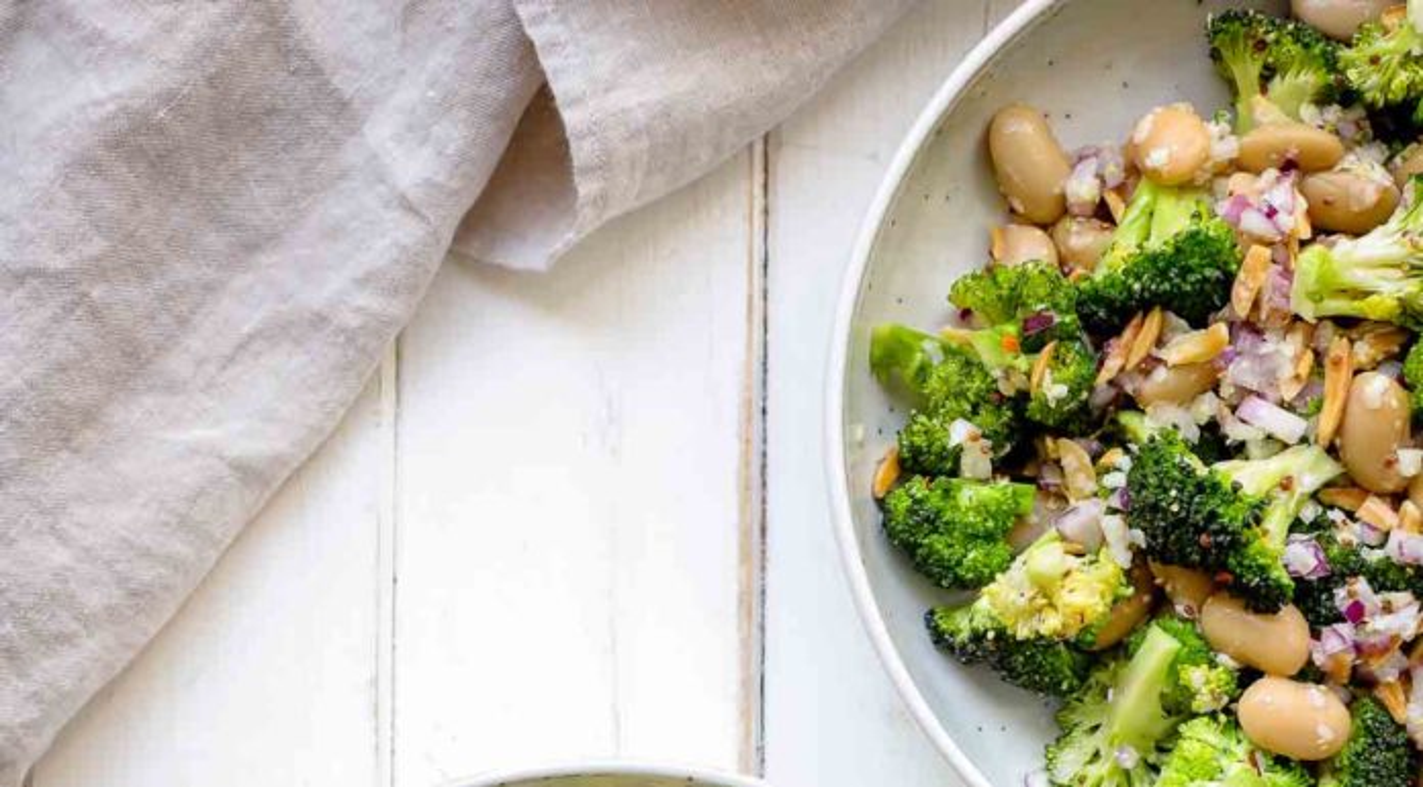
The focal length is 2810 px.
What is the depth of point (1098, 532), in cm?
60.9
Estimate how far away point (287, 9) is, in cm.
62.5
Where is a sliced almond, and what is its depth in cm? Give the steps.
Pixel: (1336, 389)
Opposite edges: (1325, 444), (1342, 336)
Span in pixels = sqrt((1342 - 1325)**2 + (444 - 336)**2) = 109 px
True span ~ 2.3 cm
Depth = focal length * true span / span in pixels = 2810 * 2.3 / 109 = 59.3 cm
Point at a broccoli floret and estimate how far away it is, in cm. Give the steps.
Pixel: (1225, 512)
Opposite edges: (1129, 491), (1289, 526)
Span in pixels = sqrt((1289 - 1129)**2 + (526 - 491)**2) = 164 px
True span ~ 3.4 cm
Depth = focal length * true span / span in pixels = 2810 * 3.4 / 164 = 58.3 cm
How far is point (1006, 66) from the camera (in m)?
0.63
